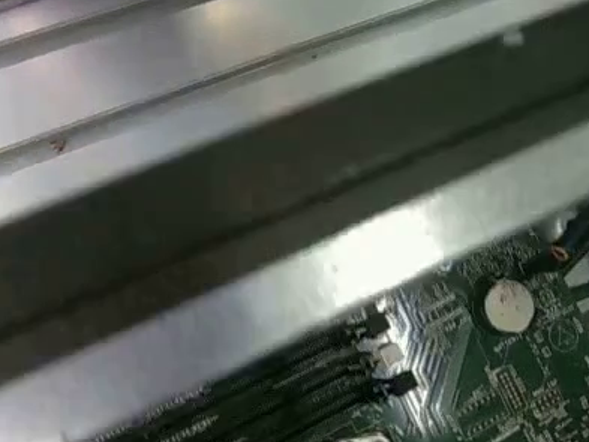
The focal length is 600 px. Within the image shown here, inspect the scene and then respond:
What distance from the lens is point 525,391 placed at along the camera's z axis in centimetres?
21.6

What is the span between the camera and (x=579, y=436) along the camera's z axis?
21.7 cm

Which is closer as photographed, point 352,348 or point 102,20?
point 352,348

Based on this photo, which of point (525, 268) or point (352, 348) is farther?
point (525, 268)

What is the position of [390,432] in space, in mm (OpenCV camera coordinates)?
(33, 73, 202)

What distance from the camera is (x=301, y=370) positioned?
197mm

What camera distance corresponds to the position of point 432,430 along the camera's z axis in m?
0.205

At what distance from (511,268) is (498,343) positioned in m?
0.029

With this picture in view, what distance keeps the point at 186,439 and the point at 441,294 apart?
104 mm

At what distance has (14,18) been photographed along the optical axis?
0.223 m

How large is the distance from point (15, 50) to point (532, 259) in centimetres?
20.7

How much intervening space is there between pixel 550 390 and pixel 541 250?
0.172ft

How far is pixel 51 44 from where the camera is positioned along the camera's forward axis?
0.721 feet

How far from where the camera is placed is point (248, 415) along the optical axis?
19.0 centimetres

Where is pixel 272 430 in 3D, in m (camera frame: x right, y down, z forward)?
(-0.007, 0.069, 0.191)

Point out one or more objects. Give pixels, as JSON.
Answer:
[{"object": "case wall", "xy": [246, 198]}]

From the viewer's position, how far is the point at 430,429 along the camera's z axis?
0.672 ft
